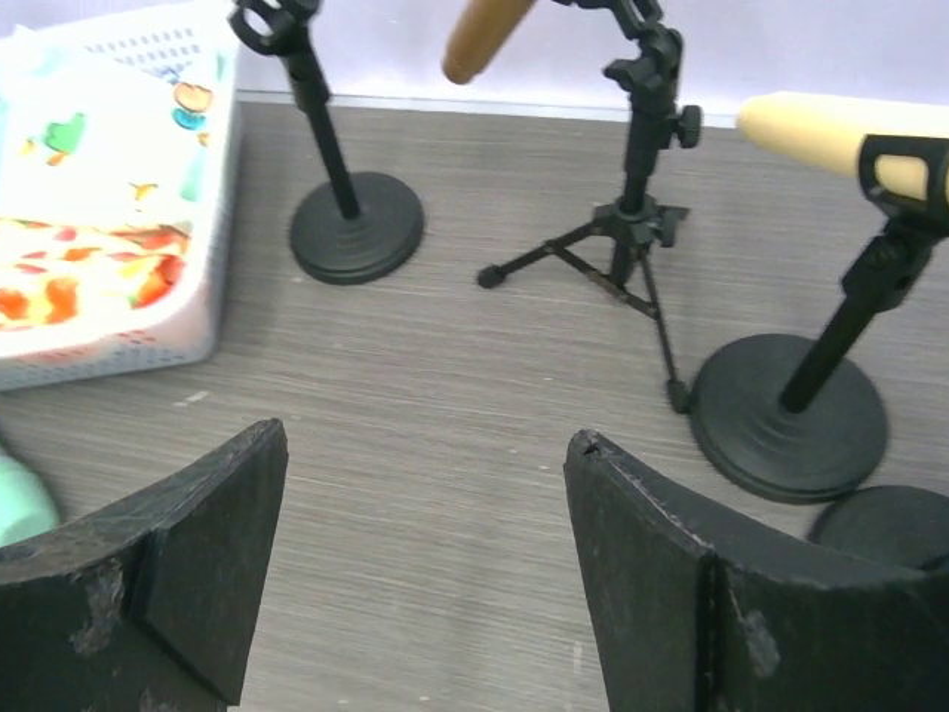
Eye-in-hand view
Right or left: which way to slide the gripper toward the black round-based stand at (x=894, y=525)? Right
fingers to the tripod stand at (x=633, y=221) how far Roughly 11 inches
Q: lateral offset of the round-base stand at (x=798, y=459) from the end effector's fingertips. 8 inches to the right
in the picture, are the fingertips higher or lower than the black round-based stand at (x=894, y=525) Higher
